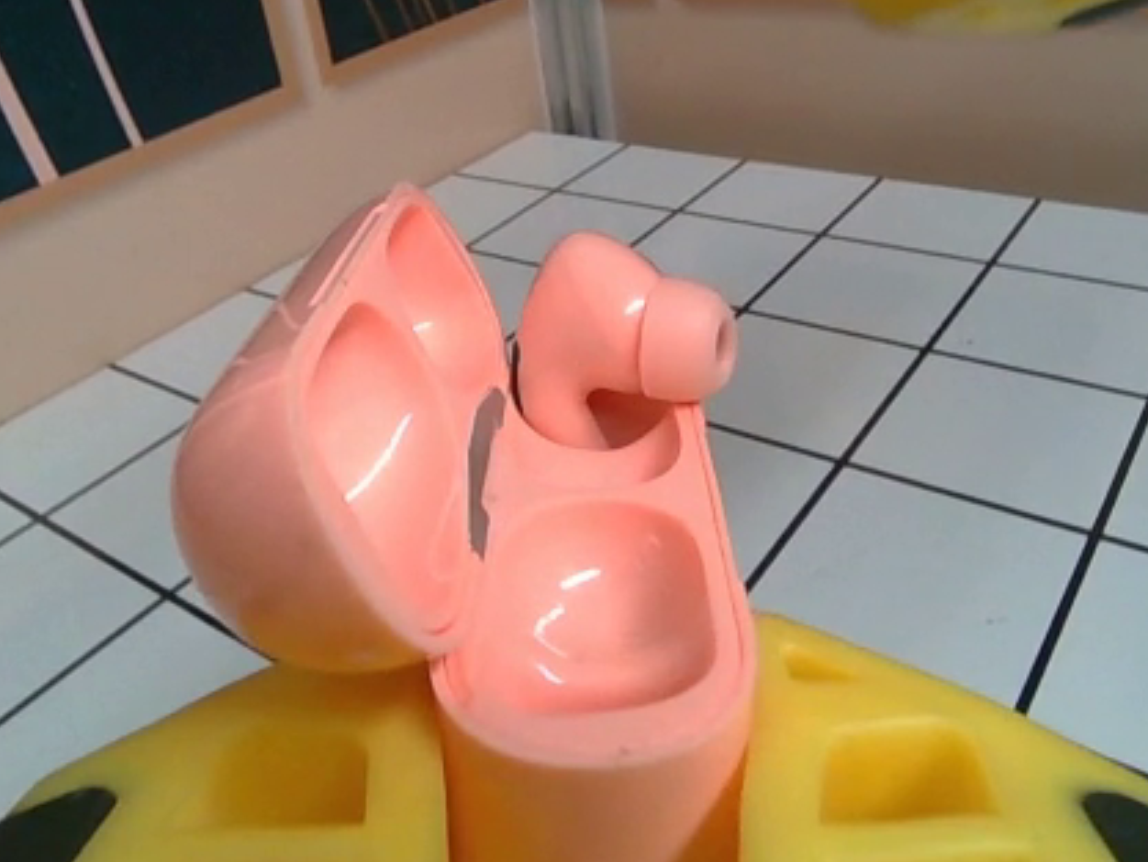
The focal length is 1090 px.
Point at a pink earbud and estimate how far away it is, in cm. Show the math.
Position in the image: (607, 326)
Edge pixels: (574, 444), (659, 274)
Size in pixels = √((659 - 574)² + (444 - 274)²) = 190 px
True size ≈ 1.7 cm
Depth = focal length × true size / size in pixels = 1090 × 1.7 / 190 = 9.8 cm
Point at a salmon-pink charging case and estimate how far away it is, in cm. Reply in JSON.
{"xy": [587, 643], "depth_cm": 7.7}
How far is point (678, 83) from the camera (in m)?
0.861
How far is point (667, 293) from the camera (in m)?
0.098
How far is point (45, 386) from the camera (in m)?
0.593
